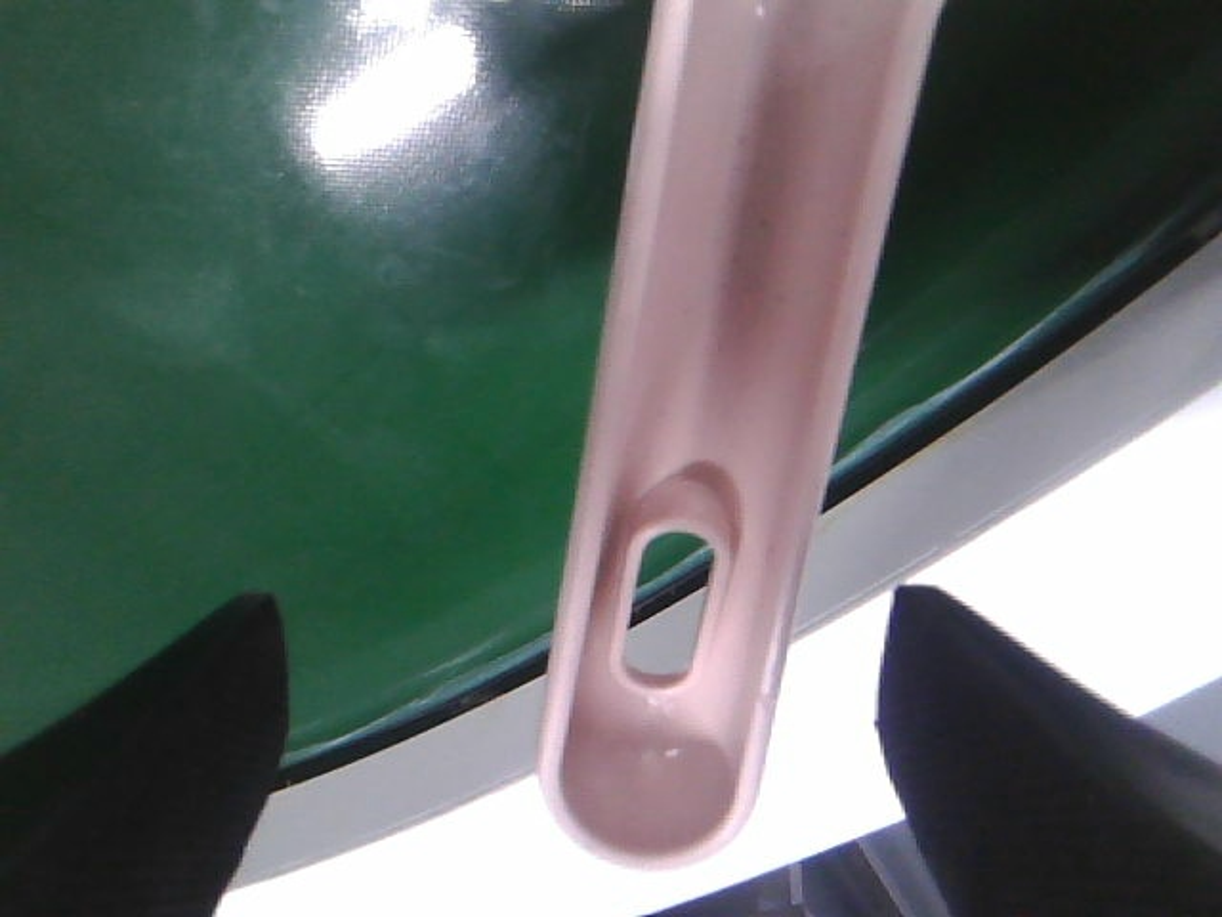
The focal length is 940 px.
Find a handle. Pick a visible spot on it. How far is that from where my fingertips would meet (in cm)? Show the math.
Where the fingertips would meet: at (586, 655), depth ≈ 12.0 cm
Handle: at (774, 115), depth ≈ 10.4 cm
Ahead = object depth - fingertip depth = 10.4 - 12.0 = -1.6 cm
Right of the fingertips ≈ 2.1 cm
Down from the fingertips ≈ -6.3 cm
Straight-line distance = √(ahead² + right² + down²) = √((-1.6)² + 2.1² + (-6.3)²) = 6.8 cm
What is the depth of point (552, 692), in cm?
12.6
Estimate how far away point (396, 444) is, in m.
0.219
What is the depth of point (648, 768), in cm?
13.5
